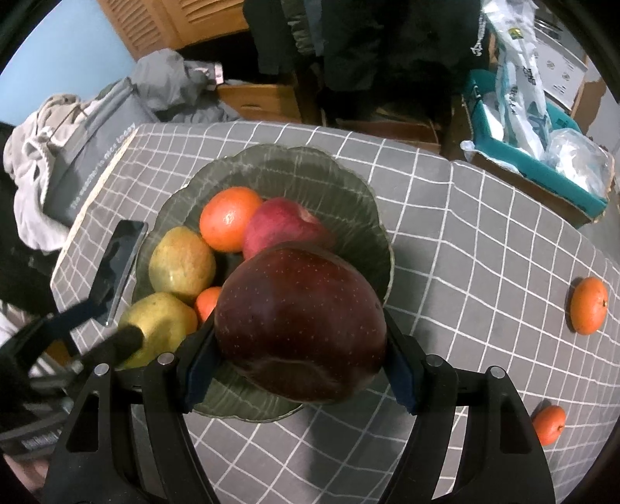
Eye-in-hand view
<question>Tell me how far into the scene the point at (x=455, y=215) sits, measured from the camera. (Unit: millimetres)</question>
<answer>about 182 mm</answer>
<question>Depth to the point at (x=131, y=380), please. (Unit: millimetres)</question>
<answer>about 62 mm</answer>
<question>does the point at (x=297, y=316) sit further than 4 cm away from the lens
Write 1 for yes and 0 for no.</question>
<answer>1</answer>
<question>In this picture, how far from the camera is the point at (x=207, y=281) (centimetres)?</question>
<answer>about 20.3 cm</answer>
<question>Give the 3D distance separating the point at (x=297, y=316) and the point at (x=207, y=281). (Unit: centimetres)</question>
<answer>about 15.5 cm</answer>
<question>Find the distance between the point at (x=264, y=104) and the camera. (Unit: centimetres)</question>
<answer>about 67.6 cm</answer>
